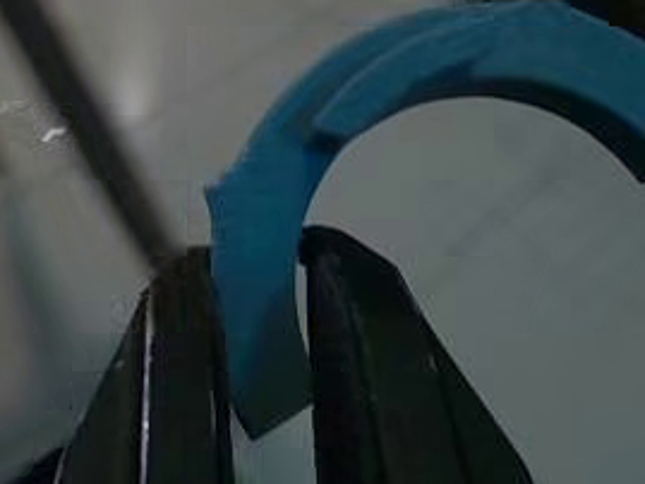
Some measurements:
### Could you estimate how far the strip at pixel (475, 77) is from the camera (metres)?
about 0.10m

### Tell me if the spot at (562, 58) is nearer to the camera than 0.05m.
no

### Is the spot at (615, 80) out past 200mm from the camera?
no

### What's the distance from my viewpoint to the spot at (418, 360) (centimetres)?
about 9cm

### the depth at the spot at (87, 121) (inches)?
about 32in

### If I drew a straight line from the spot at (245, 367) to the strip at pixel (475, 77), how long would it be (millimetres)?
about 37mm

